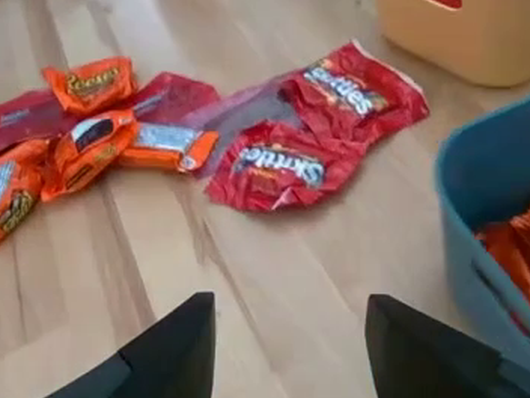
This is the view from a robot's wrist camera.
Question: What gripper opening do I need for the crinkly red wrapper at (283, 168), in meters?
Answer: Roughly 0.077 m

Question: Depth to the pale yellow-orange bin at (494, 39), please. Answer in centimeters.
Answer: Roughly 27.7 cm

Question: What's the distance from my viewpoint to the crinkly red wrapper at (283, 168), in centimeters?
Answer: Roughly 29.1 cm

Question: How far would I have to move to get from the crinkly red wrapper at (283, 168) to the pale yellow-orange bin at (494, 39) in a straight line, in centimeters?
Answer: Roughly 14.0 cm

